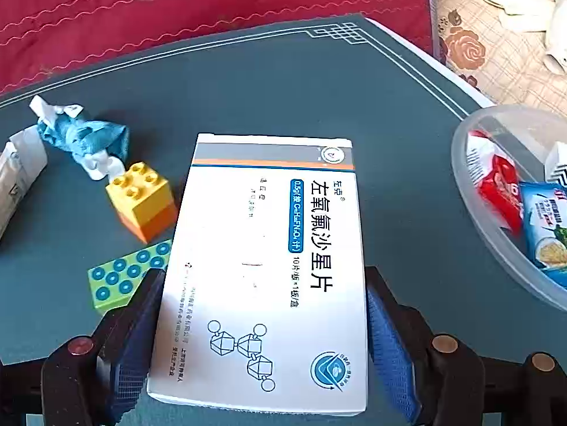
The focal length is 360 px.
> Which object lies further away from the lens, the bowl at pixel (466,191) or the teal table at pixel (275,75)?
The teal table lies farther out.
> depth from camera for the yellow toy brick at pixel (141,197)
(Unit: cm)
Estimated at 21.5 cm.
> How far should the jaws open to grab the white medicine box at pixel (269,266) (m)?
About 0.061 m.
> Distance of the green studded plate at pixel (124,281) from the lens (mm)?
197 mm or so.
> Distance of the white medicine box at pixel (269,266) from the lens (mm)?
107 mm.
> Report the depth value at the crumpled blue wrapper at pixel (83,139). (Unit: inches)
I'd say 9.7 in.
